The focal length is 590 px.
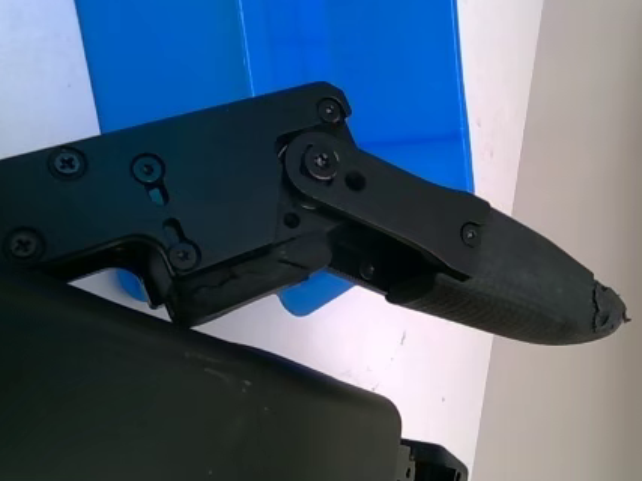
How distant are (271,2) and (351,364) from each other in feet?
0.645

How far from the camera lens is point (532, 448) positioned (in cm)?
57.8

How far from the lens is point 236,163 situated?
84 mm

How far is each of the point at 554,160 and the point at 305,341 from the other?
503 mm

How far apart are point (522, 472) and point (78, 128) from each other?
53.9cm

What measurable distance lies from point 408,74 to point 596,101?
19.78 inches

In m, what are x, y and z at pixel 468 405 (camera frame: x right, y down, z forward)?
(0.128, 0.143, 0.504)

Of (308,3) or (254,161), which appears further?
(308,3)

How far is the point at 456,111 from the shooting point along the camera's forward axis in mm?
283

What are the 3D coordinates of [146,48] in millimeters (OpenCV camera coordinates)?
(-53, -58, 185)

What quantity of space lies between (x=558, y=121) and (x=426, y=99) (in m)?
0.477

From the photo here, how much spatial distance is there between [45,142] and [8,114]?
0.53 inches

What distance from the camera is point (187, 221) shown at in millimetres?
79

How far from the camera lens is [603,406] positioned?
579 mm

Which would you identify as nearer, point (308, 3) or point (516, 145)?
point (308, 3)

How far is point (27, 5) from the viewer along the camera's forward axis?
0.187 meters

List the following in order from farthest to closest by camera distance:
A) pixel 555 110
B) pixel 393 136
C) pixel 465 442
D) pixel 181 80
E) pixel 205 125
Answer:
pixel 555 110, pixel 465 442, pixel 393 136, pixel 181 80, pixel 205 125

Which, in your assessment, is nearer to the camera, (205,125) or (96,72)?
(205,125)

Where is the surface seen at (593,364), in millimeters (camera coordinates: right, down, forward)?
(283, 129, 593)

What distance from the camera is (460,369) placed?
482 millimetres

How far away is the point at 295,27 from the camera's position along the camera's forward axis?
0.991 feet

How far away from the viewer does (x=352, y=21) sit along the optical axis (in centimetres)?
30.2

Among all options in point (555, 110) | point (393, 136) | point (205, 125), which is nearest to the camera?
point (205, 125)
